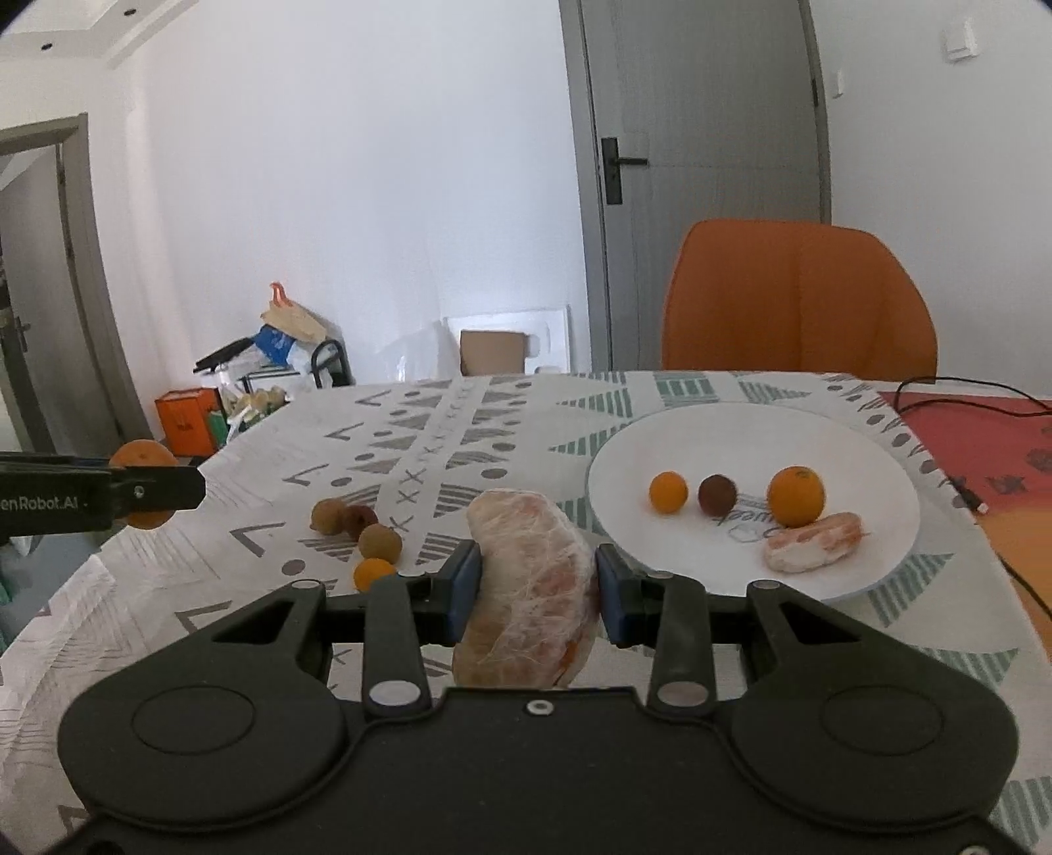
Where should a robot be, right or left of the round white plate at (747, 443), to push it away from the side edge of the picture it's nearest?
right

Suppose the round white plate at (747, 443) and a cup placed at the exact middle of the image trade positions. Which way does the round white plate at (747, 443) travel, left or right?
left

